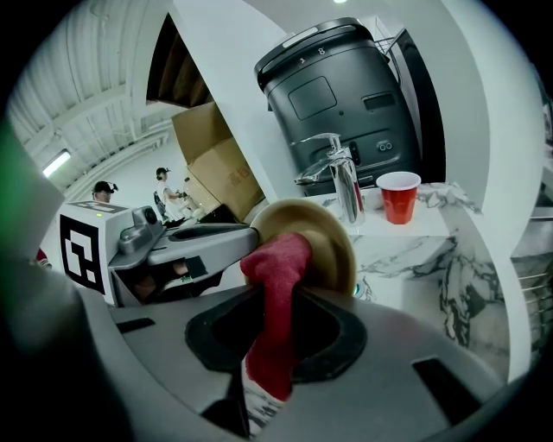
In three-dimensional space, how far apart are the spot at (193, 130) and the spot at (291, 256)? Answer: 76.9cm
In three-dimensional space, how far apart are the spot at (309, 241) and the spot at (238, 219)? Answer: 75.1cm
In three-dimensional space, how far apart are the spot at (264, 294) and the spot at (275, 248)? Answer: 3.9cm
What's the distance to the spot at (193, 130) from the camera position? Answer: 51.3cm
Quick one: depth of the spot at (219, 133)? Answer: 66.9cm
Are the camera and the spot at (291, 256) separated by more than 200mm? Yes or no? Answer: No
